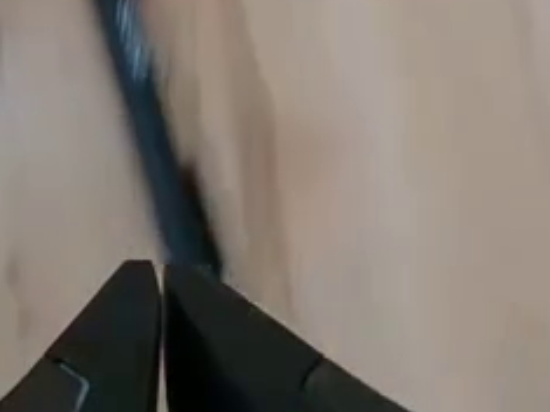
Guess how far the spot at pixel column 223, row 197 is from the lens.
7.5 inches
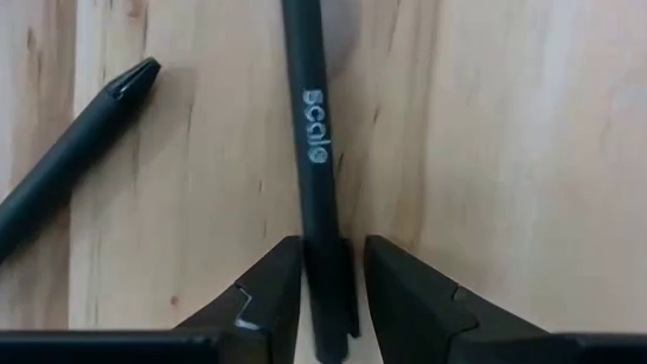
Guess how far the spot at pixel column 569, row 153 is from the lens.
4.3 inches
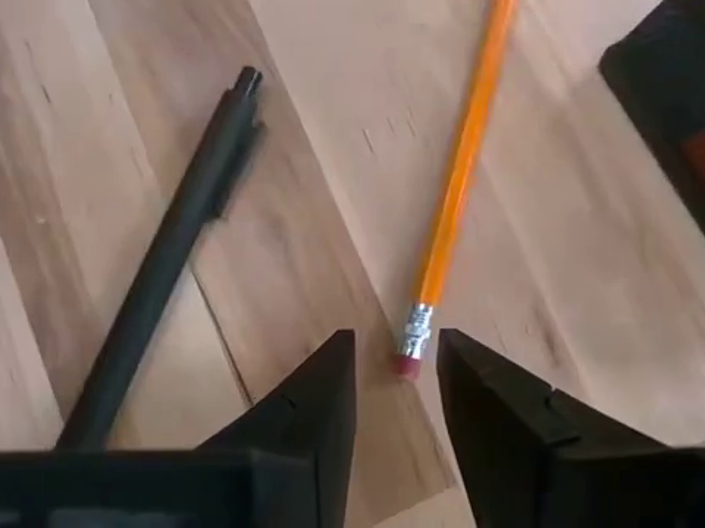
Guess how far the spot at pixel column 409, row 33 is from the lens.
5.6 inches
